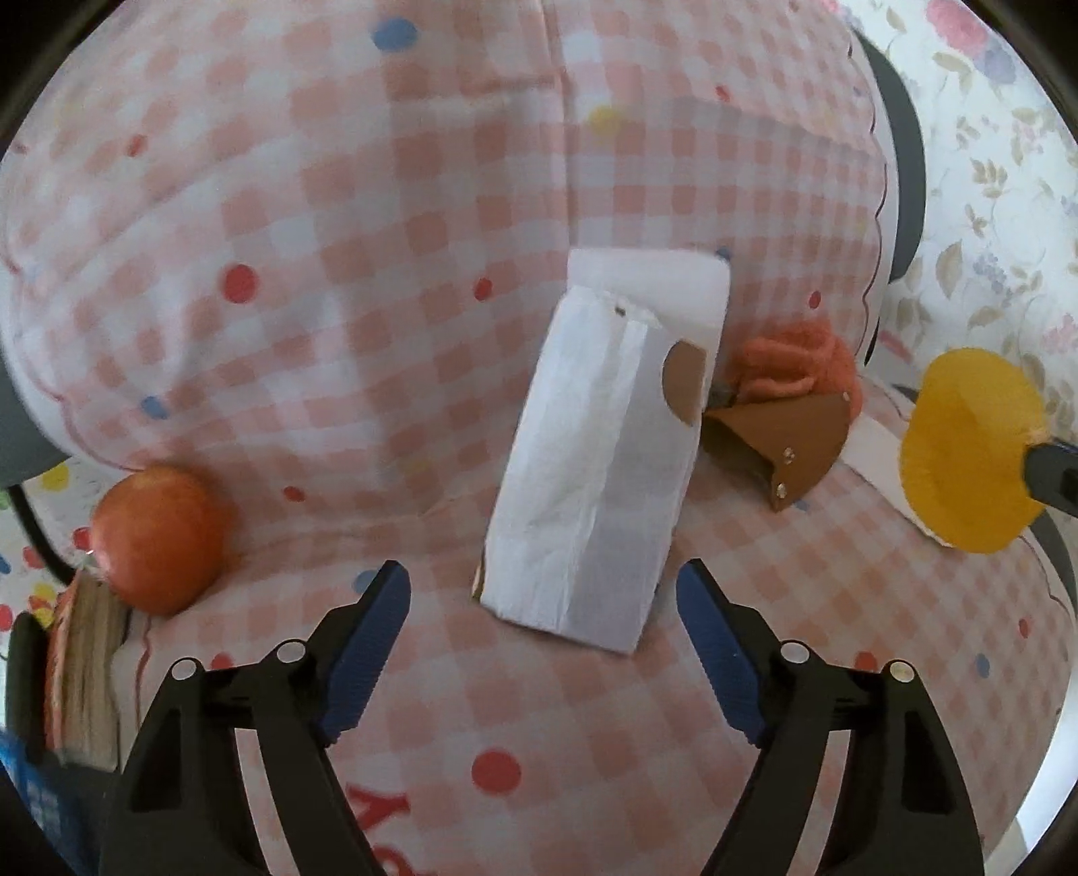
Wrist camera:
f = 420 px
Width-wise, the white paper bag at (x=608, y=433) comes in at 6.6 cm.
